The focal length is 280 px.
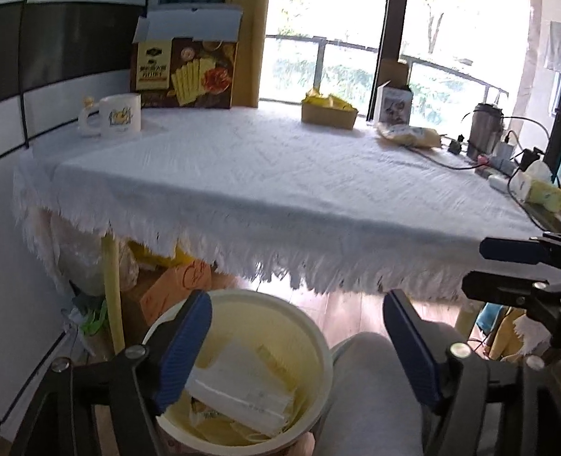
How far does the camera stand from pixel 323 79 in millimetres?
2223

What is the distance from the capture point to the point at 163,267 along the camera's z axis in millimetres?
804

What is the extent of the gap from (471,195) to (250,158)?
0.394 m

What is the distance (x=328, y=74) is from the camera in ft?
7.165

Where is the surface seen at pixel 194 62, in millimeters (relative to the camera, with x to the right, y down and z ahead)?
(-255, -476, 693)

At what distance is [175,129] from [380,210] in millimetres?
467

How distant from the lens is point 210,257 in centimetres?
37.9

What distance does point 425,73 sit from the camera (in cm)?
195.0

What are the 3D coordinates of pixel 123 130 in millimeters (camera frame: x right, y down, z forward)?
(-328, -197, 495)

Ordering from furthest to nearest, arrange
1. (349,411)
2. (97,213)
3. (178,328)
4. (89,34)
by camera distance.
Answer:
(89,34) > (97,213) > (349,411) > (178,328)

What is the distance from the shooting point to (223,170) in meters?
0.399

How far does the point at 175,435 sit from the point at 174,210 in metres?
0.273

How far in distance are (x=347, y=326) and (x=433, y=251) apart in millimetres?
831

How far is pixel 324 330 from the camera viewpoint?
1.041 metres

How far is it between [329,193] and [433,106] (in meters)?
2.377

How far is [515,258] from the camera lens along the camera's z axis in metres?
0.162

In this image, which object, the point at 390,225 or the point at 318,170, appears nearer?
the point at 390,225

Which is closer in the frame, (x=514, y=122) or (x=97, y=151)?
(x=97, y=151)

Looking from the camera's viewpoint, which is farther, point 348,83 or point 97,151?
point 348,83

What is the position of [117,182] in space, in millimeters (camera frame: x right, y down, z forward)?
(-239, -64, 359)

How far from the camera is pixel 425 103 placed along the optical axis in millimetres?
2092

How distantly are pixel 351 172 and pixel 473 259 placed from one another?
234 mm

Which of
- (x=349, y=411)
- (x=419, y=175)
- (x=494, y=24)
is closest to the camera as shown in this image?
(x=349, y=411)
